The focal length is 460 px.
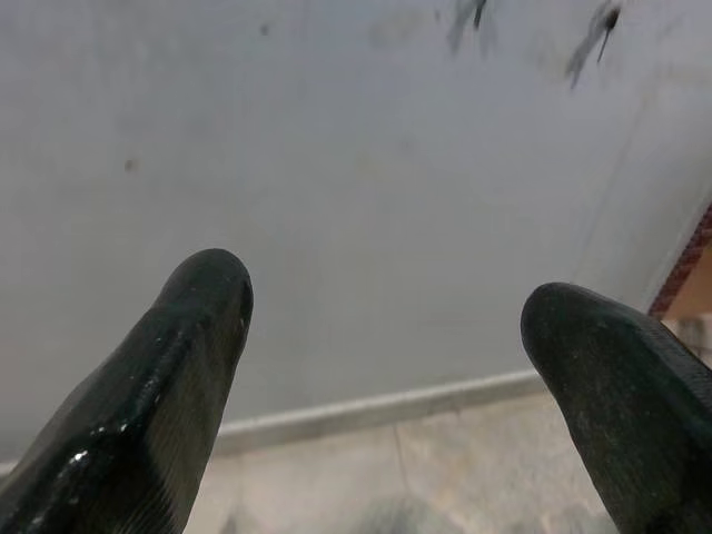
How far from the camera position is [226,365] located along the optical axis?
0.085 meters

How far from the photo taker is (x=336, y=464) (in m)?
1.033

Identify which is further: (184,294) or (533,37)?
(533,37)

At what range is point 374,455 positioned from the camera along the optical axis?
3.488 feet

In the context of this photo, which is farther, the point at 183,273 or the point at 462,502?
the point at 462,502

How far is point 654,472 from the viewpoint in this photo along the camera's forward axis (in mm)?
64

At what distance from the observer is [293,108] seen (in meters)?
0.674

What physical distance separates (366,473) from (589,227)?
0.741 meters

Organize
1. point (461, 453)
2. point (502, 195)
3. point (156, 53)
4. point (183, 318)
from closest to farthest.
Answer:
point (183, 318) → point (156, 53) → point (502, 195) → point (461, 453)

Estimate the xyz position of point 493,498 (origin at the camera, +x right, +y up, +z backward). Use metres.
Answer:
(0.296, -0.517, -1.006)

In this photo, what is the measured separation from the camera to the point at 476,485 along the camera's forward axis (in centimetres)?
102.7

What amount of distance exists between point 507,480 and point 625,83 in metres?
0.874

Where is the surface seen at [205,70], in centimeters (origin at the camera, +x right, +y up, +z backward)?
(-21.1, 26.6, -61.2)

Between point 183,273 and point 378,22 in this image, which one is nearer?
point 183,273

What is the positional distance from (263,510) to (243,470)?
0.102m

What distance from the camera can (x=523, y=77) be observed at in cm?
75.9

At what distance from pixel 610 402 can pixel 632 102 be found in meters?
0.981

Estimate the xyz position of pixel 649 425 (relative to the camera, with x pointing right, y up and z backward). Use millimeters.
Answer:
(41, -23, -65)

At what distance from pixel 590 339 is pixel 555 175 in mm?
903

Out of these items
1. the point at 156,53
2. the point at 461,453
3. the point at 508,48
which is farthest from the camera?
the point at 461,453

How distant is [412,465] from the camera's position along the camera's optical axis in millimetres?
1052

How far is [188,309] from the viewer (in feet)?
0.246

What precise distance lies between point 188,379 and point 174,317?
0.43 inches
